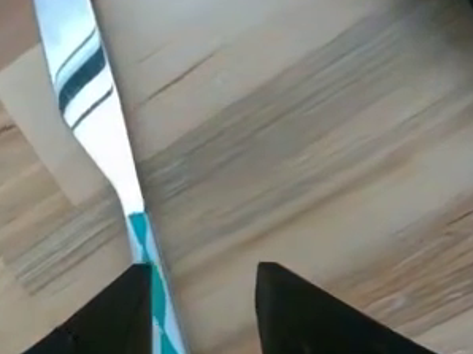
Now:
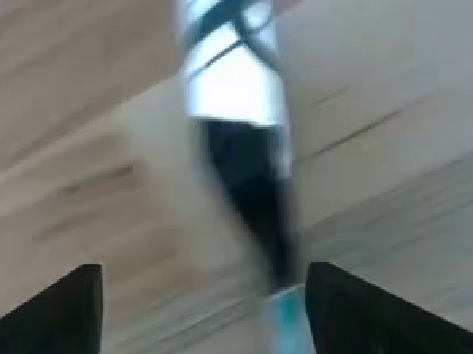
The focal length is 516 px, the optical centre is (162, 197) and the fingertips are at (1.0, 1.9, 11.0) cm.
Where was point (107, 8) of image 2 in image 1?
out of view
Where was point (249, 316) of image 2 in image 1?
[117, 236]
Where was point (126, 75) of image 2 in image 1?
out of view
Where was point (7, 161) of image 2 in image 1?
out of view
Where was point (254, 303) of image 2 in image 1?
[120, 224]
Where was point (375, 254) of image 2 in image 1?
[205, 173]
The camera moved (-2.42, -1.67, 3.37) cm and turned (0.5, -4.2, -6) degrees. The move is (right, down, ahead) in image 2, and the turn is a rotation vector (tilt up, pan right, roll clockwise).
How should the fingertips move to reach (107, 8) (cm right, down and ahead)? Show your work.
Match in image 1: out of view, so can't triangulate
Estimated depth: about 11.4 cm
Right of the camera = (x - centre x) * depth / focal length = (107 - 162) * 11.4 / 516 = -1.2 cm
Down from the camera = (y - centre y) * depth / focal length = (8 - 197) * 11.4 / 516 = -4.2 cm
From the fingertips = (right, down, depth) - fingertips = (-1.2, -4.2, 11.4) - (1.0, 1.9, 11.0) = (-2.2, -6.1, 0.4) cm
Between the fingers? no
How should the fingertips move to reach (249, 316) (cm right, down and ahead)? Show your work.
Match in image 1: (117, 236)
Lens distortion: small
Corrected for the turn = (117, 236) rotated by (-0.5, 4.2, 6) degrees = (151, 237)
Disparity in x = 151 - 249 = -98 px
Pixels from centre = 151 - 162 = -11 px
Depth = (focal length * move right - pixels from centre * move ahead) / disparity = (516 * (-2.42) - (-11) * 3.37) / (-98) = (-1248.72 - (-37.07)) / (-98) = -1211.65 / (-98) = 12.4 cm
Right of the camera = (x - centre x) * depth / focal length = (249 - 162) * 12.4 / 516 = 2.1 cm
Down from the camera = (y - centre y) * depth / focal length = (316 - 197) * 12.4 / 516 = 2.9 cm
From the fingertips = (right, down, depth) - fingertips = (2.1, 2.9, 12.4) - (1.0, 1.9, 11.0) = (1.1, 1.0, 1.4) cm
Between the fingers? maybe
